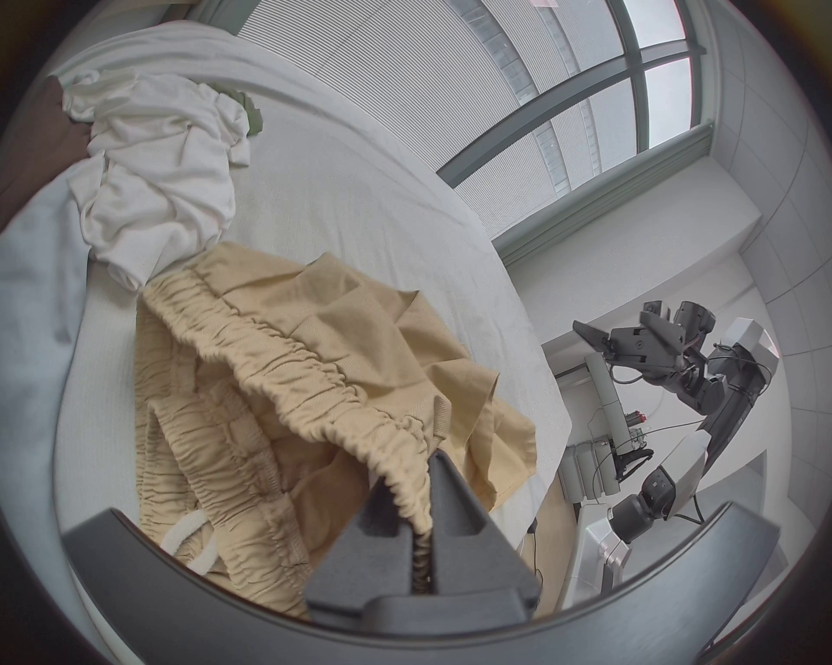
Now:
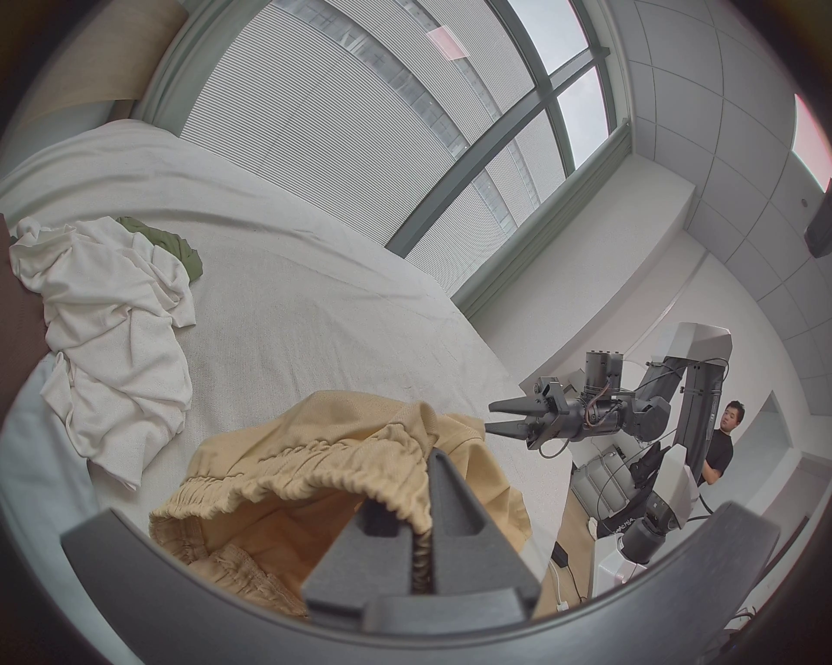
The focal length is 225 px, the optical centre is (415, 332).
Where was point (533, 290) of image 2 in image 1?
[576, 257]
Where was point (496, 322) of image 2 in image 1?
[530, 279]
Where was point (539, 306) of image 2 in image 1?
[577, 275]
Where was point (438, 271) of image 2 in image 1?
[484, 211]
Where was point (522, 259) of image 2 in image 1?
[572, 222]
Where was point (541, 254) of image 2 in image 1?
[593, 223]
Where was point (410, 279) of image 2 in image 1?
[457, 206]
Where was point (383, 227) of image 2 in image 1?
[434, 155]
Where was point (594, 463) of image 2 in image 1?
[584, 446]
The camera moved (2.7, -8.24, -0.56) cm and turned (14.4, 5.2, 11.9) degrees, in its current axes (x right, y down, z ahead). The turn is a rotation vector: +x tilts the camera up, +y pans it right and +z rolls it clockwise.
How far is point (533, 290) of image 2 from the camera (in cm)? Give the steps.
Same point in image 1: (576, 257)
Lens distortion: too large to triangulate
Estimated depth ≈ 188.0 cm
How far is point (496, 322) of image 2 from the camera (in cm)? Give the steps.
Same point in image 1: (530, 279)
Lens distortion: too large to triangulate
Estimated depth ≈ 203.1 cm
